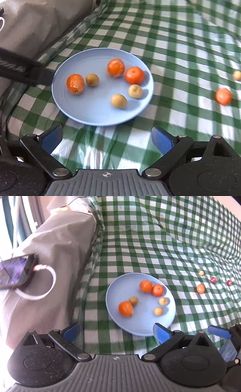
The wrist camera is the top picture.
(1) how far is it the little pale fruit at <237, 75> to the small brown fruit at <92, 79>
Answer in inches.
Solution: 14.6
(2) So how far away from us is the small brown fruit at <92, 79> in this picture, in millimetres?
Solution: 296
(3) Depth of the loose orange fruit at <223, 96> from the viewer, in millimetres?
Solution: 283
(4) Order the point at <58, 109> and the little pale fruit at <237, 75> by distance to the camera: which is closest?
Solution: point at <58, 109>
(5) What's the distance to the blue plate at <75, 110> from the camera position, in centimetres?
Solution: 26.9
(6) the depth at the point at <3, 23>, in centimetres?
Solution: 19.7
